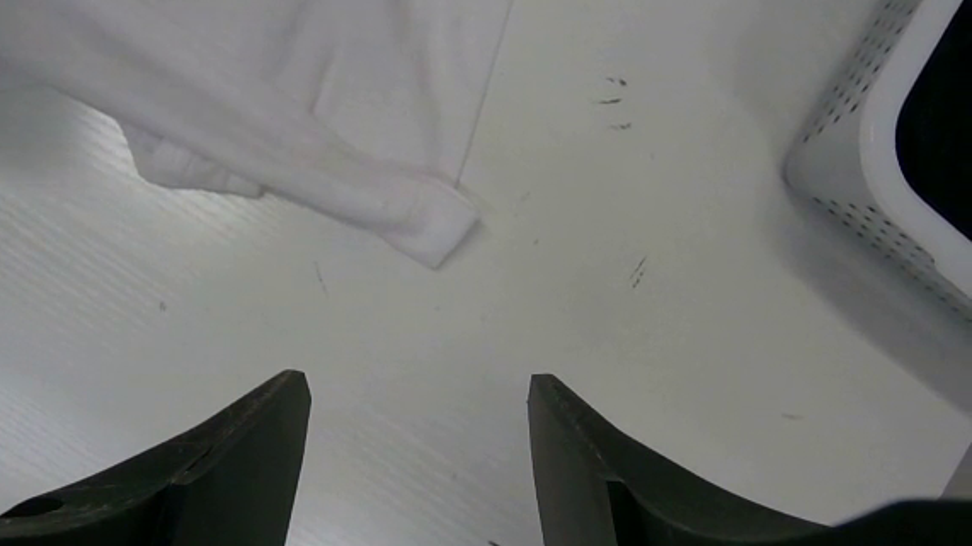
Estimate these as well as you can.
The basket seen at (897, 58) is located 9.1 inches from the end effector's fingertips.
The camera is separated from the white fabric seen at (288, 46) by 12.1 inches.
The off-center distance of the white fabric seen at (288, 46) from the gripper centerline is 2.6 inches left.
